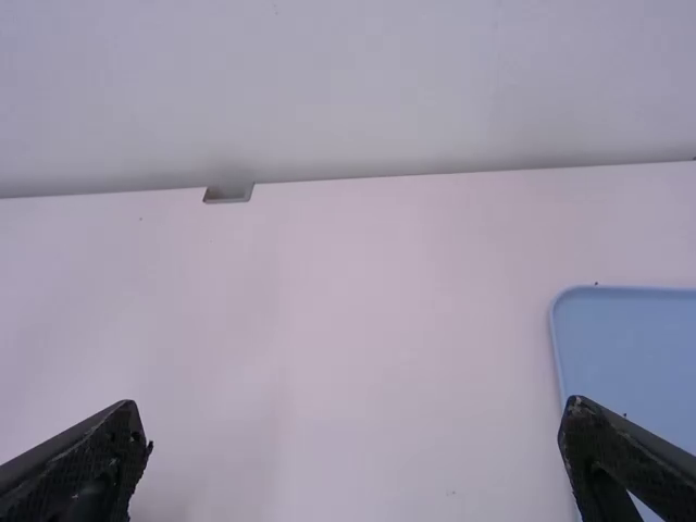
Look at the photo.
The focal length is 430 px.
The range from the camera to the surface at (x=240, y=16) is 409 mm.
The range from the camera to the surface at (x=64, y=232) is 551 mm.
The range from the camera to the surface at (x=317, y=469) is 345 mm.
